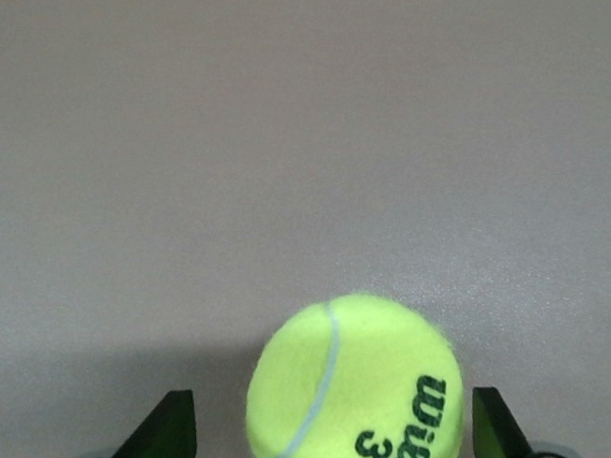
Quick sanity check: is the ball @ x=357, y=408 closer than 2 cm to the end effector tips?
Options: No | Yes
No
